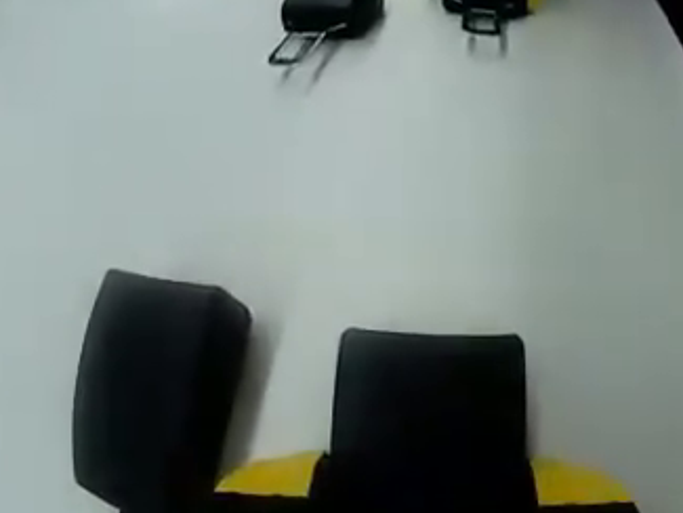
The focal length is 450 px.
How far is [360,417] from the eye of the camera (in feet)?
0.37

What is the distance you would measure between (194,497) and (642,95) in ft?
0.89

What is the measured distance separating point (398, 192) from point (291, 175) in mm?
46

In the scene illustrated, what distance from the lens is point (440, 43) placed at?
220mm

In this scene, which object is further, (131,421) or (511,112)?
(511,112)

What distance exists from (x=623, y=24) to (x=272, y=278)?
0.27 meters

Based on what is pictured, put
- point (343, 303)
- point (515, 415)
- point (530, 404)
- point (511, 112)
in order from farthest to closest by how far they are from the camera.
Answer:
point (511, 112)
point (343, 303)
point (530, 404)
point (515, 415)

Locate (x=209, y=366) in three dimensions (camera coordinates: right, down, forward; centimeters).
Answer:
(-4.0, 3.2, 12.6)

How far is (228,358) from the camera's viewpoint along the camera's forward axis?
133 millimetres

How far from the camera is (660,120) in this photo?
0.18 m

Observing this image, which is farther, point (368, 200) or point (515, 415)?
point (368, 200)

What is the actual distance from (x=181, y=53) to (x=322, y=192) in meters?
0.15

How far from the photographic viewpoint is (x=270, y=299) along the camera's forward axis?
6.21 inches

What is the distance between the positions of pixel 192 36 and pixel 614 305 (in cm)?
28.0

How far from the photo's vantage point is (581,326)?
13.7 centimetres

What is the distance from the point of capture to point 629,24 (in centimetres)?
22.4

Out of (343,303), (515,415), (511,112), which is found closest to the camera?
(515,415)

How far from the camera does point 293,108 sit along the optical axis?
0.20 m

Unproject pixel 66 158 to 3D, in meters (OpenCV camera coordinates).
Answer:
(-0.159, -0.053, 0.214)

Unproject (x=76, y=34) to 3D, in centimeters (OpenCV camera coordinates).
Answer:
(-23.4, -18.2, 29.7)

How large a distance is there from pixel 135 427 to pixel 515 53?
0.795ft

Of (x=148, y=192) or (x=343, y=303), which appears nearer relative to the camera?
(x=343, y=303)

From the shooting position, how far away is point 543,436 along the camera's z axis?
12.2 centimetres
